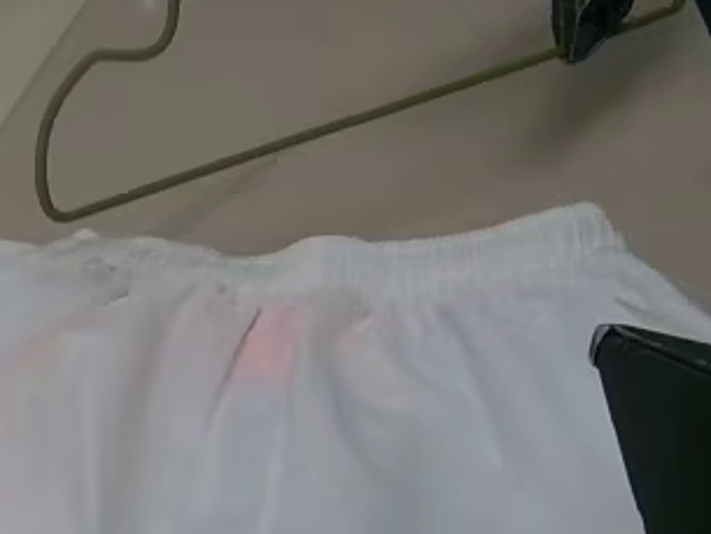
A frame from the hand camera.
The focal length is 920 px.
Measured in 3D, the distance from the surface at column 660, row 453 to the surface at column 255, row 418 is twenty-two centimetres.
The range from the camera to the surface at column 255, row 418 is thirty-one centimetres.
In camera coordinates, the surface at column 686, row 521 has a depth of nine centimetres.
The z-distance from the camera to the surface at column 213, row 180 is forty-four centimetres.
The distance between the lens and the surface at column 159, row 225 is forty-two centimetres.
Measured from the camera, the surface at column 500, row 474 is twenty-nine centimetres away.
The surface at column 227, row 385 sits thirty-two centimetres from the camera.
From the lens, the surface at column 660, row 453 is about ten centimetres away.
